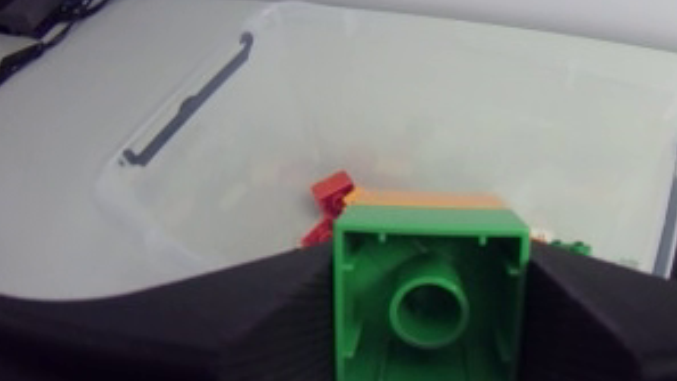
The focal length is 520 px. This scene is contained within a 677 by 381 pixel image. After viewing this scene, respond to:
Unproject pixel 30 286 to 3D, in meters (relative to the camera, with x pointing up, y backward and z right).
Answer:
(-0.110, -0.470, -0.325)

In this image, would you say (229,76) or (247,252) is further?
(247,252)

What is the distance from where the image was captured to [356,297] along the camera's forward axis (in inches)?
3.79

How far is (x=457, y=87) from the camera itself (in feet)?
0.972

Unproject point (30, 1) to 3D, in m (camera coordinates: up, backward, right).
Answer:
(0.322, -0.815, -0.603)

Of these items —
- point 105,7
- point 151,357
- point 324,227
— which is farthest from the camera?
point 105,7

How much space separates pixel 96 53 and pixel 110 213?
1.844ft

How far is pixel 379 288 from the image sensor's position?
9.6 cm

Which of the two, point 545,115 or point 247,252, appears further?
point 247,252

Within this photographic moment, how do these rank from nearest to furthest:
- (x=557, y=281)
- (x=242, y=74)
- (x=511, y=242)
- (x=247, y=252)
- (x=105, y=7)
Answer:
(x=557, y=281)
(x=511, y=242)
(x=242, y=74)
(x=247, y=252)
(x=105, y=7)

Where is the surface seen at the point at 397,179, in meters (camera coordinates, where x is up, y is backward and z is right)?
(0.009, -0.391, 0.045)

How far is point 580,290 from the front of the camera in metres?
0.061

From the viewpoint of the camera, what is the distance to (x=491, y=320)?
0.093m

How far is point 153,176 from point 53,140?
0.409 meters

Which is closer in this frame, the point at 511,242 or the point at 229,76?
the point at 511,242

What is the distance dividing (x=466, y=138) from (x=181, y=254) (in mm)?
188

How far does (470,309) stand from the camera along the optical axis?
9.5cm

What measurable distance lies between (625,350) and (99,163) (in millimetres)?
600

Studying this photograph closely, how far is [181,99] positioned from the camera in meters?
0.309

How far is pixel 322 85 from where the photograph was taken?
0.362 metres

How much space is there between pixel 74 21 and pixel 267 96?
65.1 cm

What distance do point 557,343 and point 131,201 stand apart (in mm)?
267

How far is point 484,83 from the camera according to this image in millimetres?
282
